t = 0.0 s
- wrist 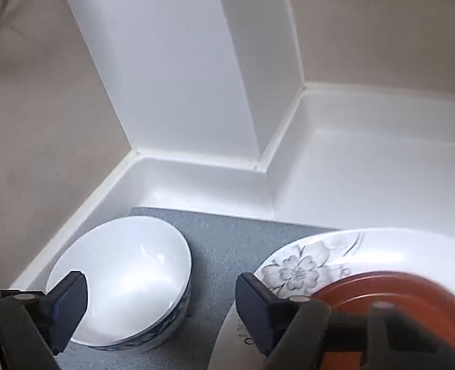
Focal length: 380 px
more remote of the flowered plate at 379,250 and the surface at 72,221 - The surface at 72,221.
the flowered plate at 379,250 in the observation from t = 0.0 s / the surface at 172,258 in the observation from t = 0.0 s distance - 16 cm.
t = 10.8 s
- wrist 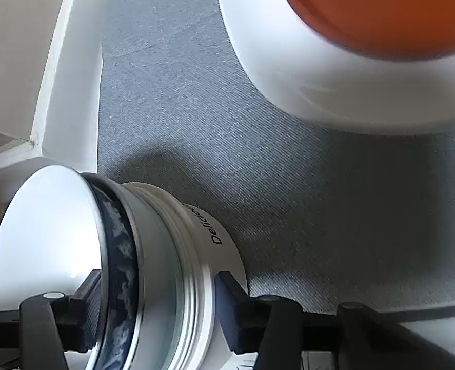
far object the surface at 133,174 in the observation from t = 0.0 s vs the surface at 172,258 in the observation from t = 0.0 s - The surface at 133,174 in the observation from t = 0.0 s.
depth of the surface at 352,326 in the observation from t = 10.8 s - 8 cm.
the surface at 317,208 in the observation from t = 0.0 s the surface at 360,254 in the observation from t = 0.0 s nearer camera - The surface at 360,254 in the observation from t = 0.0 s.
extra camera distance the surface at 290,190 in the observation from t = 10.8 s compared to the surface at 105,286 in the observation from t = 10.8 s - 8 cm.
